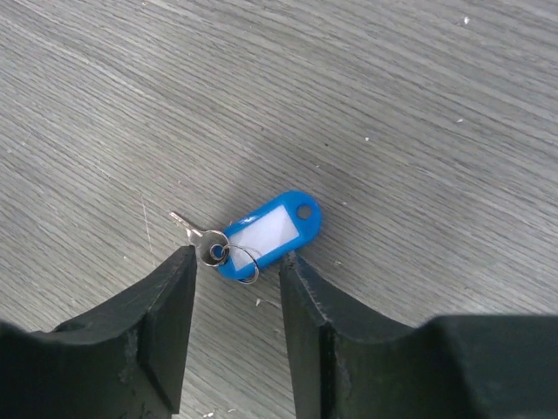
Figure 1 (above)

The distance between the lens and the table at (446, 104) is 144 mm.
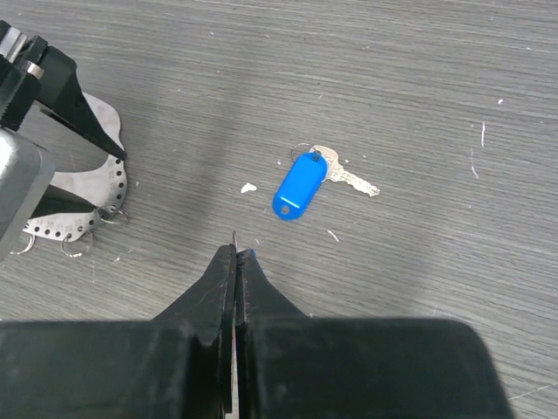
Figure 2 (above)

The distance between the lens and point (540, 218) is 235 mm.
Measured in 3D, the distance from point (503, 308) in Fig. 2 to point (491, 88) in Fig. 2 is 139 mm.
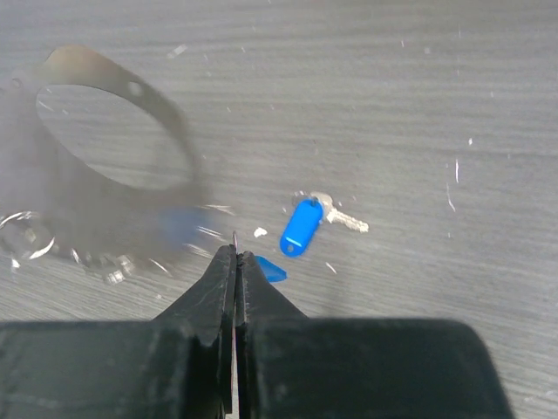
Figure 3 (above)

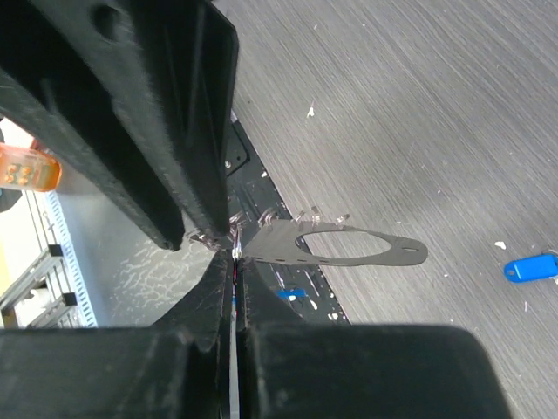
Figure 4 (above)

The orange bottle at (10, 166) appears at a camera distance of 696 mm.
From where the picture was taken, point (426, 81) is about 465 mm away.
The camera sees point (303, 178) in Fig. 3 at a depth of 317 mm.
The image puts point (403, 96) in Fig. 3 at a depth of 317 mm.
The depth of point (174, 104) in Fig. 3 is 387 mm.
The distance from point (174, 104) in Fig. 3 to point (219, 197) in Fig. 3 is 126 mm.
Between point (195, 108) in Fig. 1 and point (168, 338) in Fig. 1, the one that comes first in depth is point (168, 338) in Fig. 1.
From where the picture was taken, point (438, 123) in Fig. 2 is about 255 mm away.
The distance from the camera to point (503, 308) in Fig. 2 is 225 mm.
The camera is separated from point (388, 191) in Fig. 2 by 248 mm.
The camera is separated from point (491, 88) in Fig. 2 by 257 mm.
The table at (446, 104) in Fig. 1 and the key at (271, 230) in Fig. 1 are 80 mm apart.
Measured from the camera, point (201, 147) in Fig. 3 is 359 mm away.
